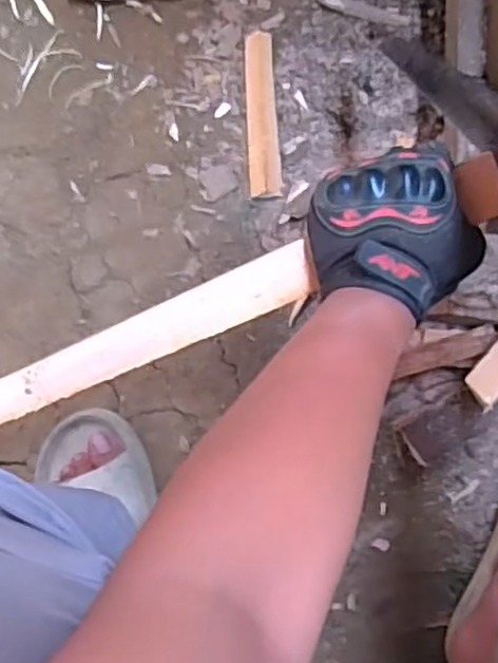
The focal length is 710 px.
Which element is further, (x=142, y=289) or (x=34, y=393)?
(x=142, y=289)

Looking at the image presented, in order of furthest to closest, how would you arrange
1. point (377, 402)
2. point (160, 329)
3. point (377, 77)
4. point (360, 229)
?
point (377, 77) → point (160, 329) → point (360, 229) → point (377, 402)

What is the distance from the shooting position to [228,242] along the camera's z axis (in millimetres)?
759

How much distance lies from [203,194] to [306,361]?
0.420 m

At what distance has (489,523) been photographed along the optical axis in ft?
2.344

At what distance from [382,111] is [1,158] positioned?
0.422 metres

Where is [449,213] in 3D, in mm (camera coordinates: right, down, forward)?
(131, -77, 464)

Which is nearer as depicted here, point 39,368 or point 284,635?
point 284,635

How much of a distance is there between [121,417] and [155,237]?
19.7 centimetres

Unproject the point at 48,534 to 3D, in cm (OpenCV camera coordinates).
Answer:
(-8.8, 8.9, 30.6)

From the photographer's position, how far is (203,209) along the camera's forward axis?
29.92 inches

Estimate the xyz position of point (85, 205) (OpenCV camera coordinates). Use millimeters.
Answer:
(-177, -137, 769)

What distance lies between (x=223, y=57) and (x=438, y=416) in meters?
0.448

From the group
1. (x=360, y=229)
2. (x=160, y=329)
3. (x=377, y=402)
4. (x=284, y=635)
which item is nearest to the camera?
(x=284, y=635)

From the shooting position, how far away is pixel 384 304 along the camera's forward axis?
1.426 feet

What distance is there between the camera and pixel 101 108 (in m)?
0.782

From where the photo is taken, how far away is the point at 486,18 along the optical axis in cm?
68.7

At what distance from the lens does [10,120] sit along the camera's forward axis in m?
0.788

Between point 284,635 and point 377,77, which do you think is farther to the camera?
point 377,77

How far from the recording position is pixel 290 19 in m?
0.780

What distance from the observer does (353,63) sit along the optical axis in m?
0.780

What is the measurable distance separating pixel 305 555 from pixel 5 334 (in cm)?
52.5

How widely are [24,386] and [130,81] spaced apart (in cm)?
40.7
